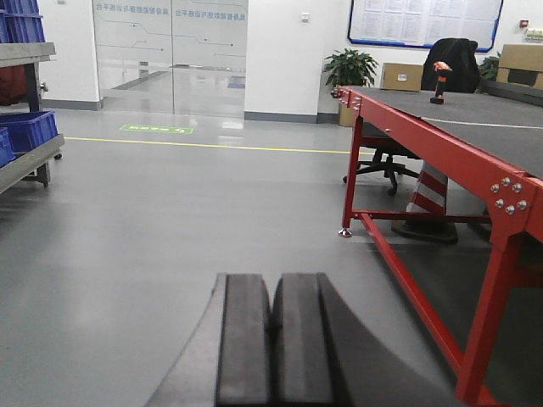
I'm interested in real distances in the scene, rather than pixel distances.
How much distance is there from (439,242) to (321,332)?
7.740ft

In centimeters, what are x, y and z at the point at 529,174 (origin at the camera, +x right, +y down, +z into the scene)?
(49.6, -3.0, 81.3)

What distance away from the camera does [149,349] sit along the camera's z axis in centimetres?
137.1

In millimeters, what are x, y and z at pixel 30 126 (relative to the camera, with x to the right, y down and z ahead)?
(-1278, -333, 2225)

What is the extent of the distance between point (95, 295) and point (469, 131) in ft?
4.72

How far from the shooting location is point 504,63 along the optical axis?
244.3cm

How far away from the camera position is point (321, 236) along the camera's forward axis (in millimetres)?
2261

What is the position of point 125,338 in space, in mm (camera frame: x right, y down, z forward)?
(-494, 502, 1415)

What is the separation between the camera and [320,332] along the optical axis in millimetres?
91

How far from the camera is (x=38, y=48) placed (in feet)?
7.36

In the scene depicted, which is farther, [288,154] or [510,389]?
[288,154]

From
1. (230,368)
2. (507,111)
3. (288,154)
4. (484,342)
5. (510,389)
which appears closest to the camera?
(230,368)

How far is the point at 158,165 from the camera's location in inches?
130.57

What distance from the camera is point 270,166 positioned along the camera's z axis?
347.6cm

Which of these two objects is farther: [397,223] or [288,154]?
[288,154]

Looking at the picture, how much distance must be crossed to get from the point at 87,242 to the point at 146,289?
0.54 metres

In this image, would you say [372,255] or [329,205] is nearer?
[372,255]

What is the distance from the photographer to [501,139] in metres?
1.05

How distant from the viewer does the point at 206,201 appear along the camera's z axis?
2647mm

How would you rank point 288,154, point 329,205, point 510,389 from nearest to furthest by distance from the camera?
point 510,389 → point 329,205 → point 288,154

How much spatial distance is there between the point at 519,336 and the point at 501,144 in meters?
0.90

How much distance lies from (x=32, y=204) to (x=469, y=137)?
2350 mm

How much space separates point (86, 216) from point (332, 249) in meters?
1.36
